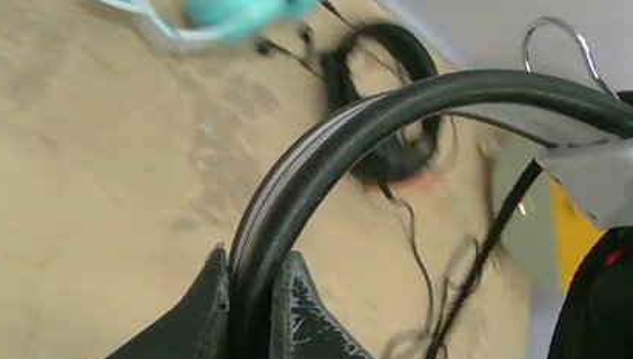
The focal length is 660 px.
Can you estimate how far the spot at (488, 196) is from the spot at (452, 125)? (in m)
0.114
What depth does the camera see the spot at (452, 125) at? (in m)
0.847
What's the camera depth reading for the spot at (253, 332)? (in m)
0.100
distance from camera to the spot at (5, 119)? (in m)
0.467
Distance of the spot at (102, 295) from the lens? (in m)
0.507
